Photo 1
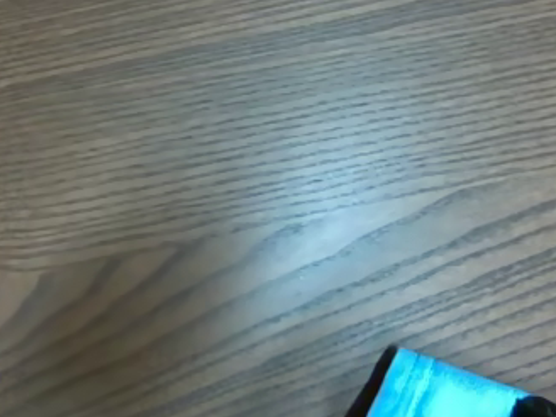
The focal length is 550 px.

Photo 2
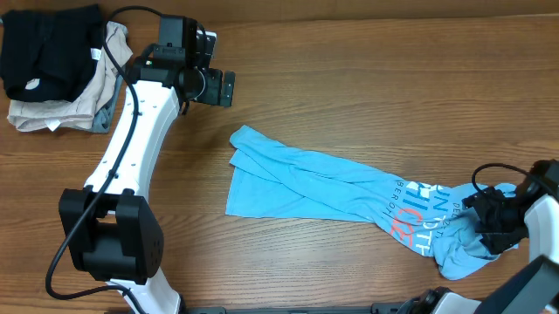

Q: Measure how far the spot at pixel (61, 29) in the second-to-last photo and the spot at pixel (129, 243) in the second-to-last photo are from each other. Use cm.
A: 10.6
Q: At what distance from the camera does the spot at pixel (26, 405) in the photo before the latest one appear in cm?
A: 23.8
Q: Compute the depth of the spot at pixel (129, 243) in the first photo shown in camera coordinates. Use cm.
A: 24.8
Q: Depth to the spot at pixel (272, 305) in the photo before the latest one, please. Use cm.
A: 25.0
